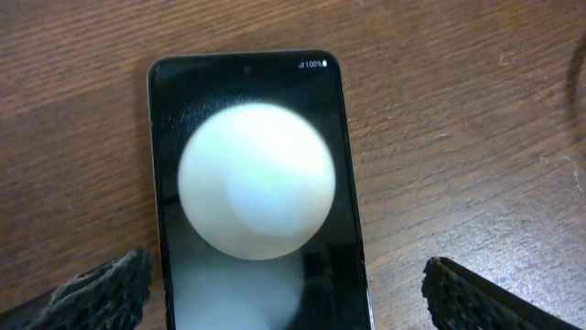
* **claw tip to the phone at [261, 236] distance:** 2 cm.
